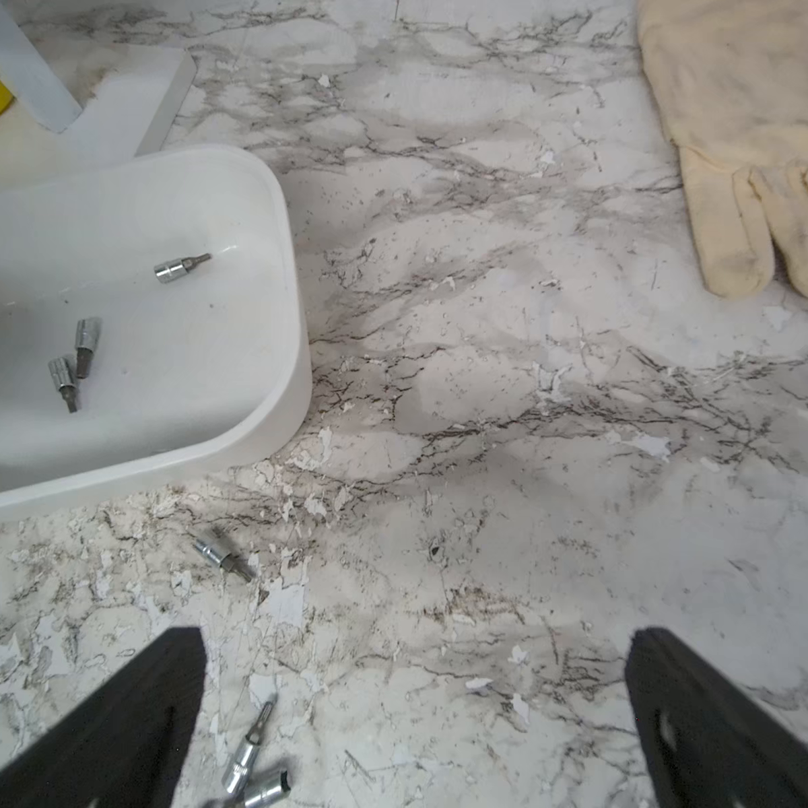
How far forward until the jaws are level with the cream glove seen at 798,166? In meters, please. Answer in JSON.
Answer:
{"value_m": 0.242}
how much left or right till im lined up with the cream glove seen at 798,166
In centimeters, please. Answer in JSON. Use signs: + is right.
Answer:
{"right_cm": 23.5}
